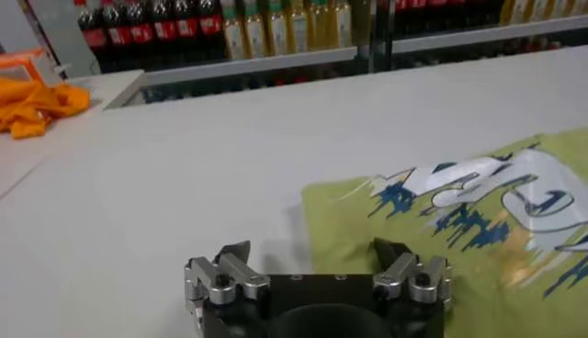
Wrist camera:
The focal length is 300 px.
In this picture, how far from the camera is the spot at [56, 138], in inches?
18.5 in
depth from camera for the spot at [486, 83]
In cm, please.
49.9 cm
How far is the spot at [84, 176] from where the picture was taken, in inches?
14.5 in
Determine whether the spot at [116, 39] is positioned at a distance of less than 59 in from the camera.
yes
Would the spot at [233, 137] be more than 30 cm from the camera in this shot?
yes
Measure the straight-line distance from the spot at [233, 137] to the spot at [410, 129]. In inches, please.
9.4 in
